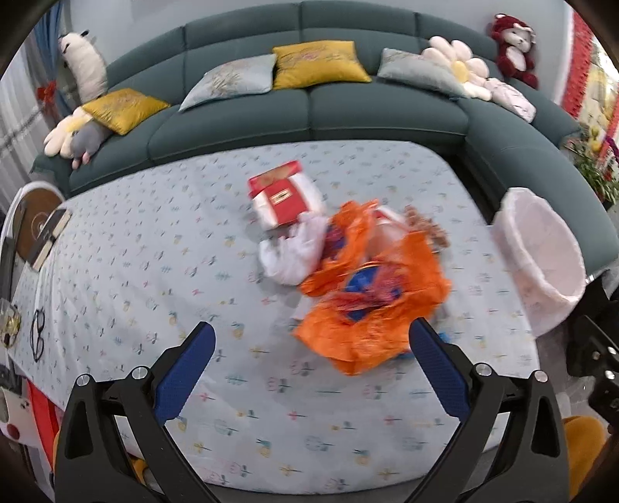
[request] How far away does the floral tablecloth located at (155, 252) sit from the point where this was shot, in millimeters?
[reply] 326 millimeters
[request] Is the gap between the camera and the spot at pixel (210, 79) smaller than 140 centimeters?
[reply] yes
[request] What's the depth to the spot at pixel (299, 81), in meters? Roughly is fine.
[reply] 0.84 meters
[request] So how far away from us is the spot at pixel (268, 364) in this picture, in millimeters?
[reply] 228 millimeters
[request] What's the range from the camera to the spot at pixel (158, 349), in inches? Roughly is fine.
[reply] 9 inches
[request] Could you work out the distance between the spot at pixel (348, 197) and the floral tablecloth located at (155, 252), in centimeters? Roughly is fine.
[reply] 33 centimeters
